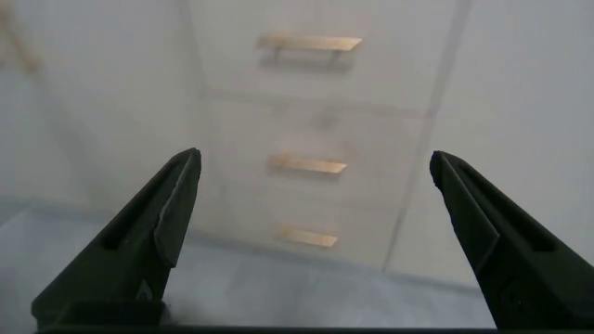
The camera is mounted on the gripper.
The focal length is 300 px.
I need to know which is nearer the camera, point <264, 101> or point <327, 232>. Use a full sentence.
Between point <264, 101> and point <327, 232>, the one closer to the camera is point <264, 101>.
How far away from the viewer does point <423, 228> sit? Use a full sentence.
Point <423, 228> has a depth from the camera of 66.1cm.
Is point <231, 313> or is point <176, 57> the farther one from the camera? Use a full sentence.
From the camera's viewpoint, the farther of point <231, 313> and point <176, 57> is point <231, 313>.
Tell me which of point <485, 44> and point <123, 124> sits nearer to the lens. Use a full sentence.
Between point <123, 124> and point <485, 44>, the nearer to the camera turns out to be point <485, 44>.
